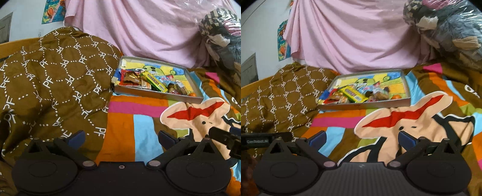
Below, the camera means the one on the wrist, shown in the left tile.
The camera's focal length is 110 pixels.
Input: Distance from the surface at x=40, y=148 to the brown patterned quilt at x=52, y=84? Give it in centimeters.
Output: 25.8 centimeters or so.
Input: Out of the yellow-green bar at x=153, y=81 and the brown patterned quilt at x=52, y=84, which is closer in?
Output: That's the brown patterned quilt.
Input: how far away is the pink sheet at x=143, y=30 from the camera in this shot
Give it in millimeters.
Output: That's 532 millimeters.
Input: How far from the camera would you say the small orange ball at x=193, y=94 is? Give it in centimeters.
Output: The small orange ball at x=193, y=94 sits about 36.5 centimeters away.
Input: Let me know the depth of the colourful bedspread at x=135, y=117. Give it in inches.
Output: Close to 12.6 inches.
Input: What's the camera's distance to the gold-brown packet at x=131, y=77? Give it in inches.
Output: 16.1 inches or so.
